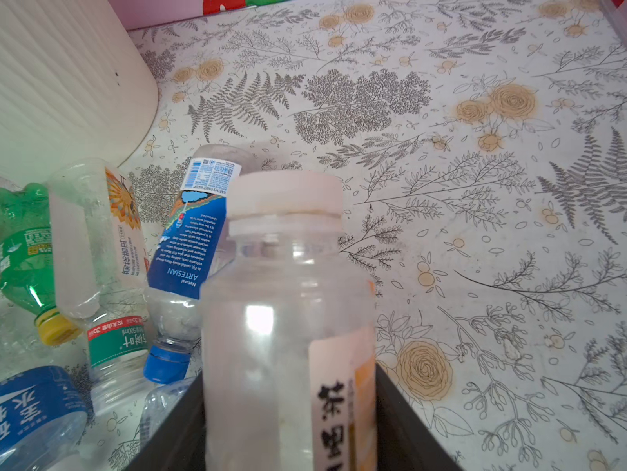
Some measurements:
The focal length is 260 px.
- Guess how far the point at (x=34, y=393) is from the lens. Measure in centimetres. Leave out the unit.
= 18.0
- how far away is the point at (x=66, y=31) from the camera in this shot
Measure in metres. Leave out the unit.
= 0.213
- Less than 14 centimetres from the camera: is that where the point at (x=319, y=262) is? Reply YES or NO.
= YES
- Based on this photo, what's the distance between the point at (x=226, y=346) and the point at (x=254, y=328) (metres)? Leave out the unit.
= 0.010
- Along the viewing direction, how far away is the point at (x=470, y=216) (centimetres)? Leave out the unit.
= 24.8
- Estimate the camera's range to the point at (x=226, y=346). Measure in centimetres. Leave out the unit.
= 7.0
